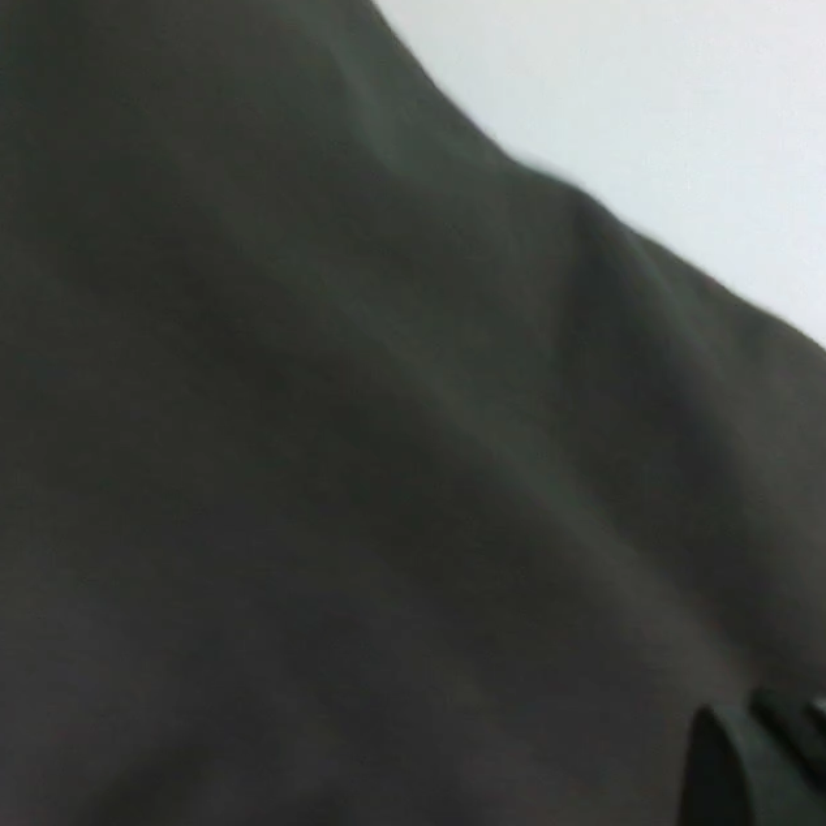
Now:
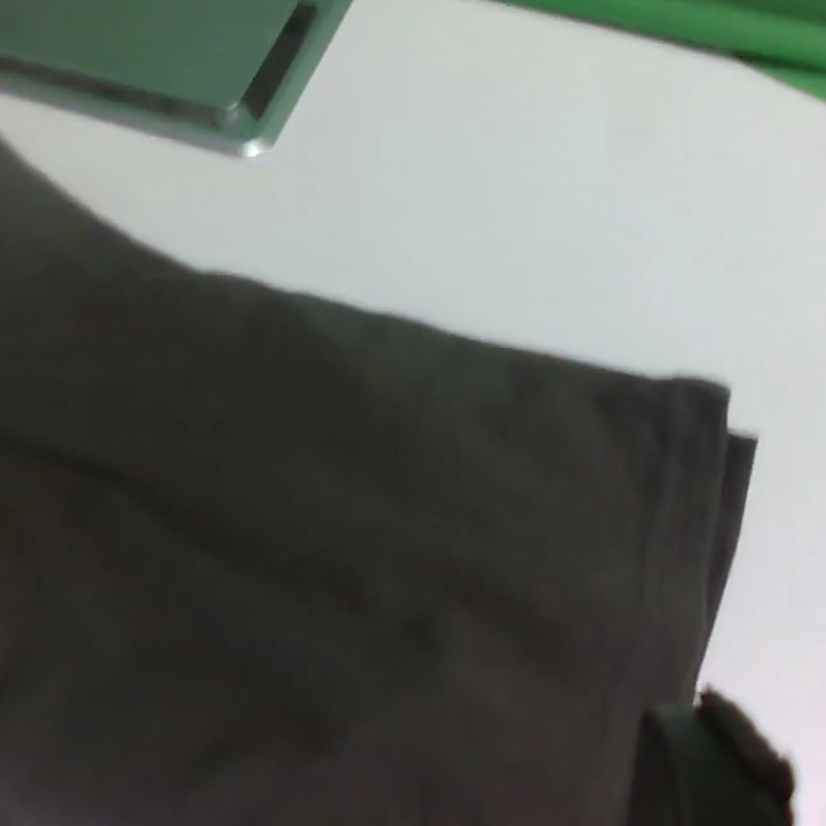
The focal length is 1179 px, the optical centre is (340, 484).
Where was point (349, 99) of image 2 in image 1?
out of view
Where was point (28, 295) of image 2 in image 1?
out of view
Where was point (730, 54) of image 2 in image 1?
out of view
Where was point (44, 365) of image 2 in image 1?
out of view
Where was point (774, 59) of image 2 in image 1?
out of view
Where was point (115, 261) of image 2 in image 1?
out of view
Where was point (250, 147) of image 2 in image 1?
out of view
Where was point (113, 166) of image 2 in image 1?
out of view
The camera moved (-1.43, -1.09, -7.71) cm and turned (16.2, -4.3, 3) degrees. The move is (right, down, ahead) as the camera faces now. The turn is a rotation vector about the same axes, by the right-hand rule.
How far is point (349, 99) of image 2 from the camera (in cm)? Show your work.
Match in image 1: out of view, so can't triangulate
Depth by eye ~ 51.1 cm
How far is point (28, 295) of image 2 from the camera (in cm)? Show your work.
Match in image 1: out of view, so can't triangulate
Depth by eye ~ 41.7 cm
